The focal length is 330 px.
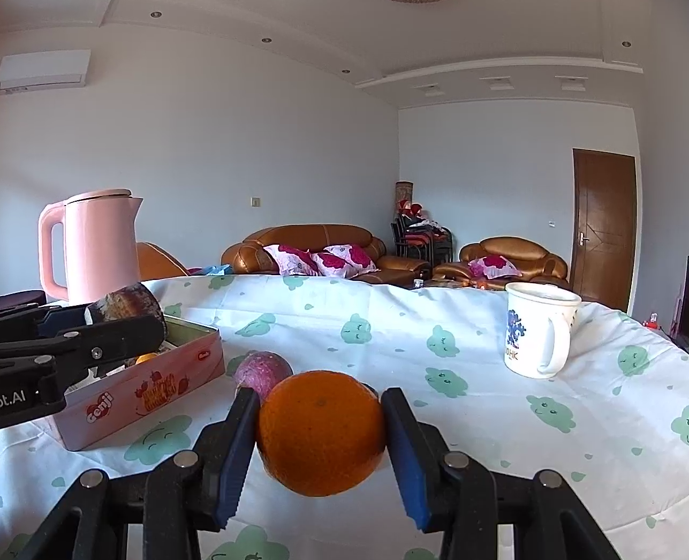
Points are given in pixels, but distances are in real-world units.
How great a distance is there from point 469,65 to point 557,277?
2.565 m

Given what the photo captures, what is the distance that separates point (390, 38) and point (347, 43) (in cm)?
46.4

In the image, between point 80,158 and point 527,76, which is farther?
point 527,76

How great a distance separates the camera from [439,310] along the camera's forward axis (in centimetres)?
46.3

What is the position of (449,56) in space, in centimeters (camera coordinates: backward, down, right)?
(-299.6, -258.0, 124.8)

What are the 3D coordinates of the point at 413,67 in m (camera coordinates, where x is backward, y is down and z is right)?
(-3.379, -2.624, 0.891)

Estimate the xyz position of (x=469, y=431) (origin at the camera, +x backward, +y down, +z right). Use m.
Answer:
(-0.234, 0.120, 0.105)

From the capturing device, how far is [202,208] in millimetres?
2655

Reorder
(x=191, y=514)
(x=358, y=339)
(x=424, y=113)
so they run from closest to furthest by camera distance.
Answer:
(x=191, y=514) → (x=358, y=339) → (x=424, y=113)

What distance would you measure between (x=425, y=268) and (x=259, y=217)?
192.4 centimetres

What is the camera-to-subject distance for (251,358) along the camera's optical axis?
0.861 feet

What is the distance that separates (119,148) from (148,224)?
2.279 ft

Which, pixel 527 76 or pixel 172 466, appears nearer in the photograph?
pixel 172 466

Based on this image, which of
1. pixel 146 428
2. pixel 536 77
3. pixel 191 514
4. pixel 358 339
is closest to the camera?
pixel 191 514

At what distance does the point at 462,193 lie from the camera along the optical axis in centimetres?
426.2

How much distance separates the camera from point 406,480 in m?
0.077

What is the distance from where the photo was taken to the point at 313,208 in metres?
3.638

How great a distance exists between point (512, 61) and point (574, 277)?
265.1 cm

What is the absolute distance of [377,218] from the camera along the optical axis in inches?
177.74

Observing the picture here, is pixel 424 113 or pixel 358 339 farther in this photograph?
pixel 424 113

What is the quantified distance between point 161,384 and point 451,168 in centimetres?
471.2

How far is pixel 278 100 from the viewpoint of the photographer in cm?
310.5

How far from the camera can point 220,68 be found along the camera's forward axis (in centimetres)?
253.9
